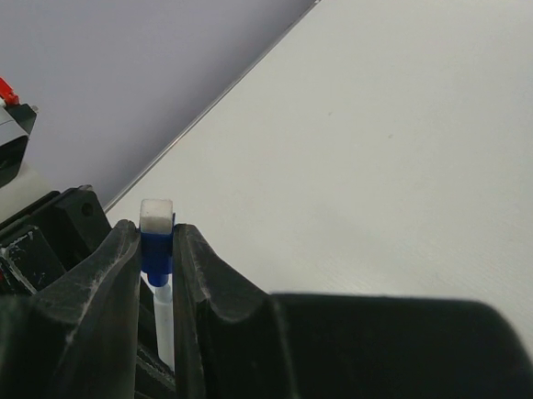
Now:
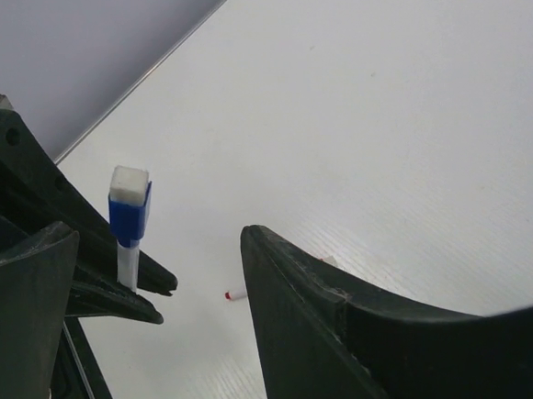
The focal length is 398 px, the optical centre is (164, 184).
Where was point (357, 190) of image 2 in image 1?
[383, 244]
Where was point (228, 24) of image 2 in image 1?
[249, 94]
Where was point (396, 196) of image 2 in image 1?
[423, 249]
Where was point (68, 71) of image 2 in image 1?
[102, 140]
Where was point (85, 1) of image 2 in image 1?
[118, 79]
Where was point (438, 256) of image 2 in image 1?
hidden
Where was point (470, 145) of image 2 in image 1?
[490, 198]
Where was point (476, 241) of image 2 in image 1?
[509, 292]
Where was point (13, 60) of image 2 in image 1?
[54, 131]
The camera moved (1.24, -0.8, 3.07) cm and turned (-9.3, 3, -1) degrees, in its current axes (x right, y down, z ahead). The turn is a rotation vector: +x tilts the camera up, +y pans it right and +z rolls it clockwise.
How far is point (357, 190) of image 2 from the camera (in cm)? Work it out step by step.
Same point in image 1: (383, 244)
Lens distortion: small
Without the rotation = (383, 244) rotated by (9.3, -3, 1) degrees = (354, 182)
Disparity in y = 182 - 190 = -8 px, too small to triangulate
Depth by eye: about 39.7 cm
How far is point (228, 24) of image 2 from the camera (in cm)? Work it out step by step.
Same point in image 1: (249, 94)
Lens distortion: small
Without the rotation = (249, 94) rotated by (9.3, -3, 1) degrees = (233, 26)
Disparity in x = 233 - 228 = 5 px, too small to triangulate
Depth by eye: about 60.3 cm
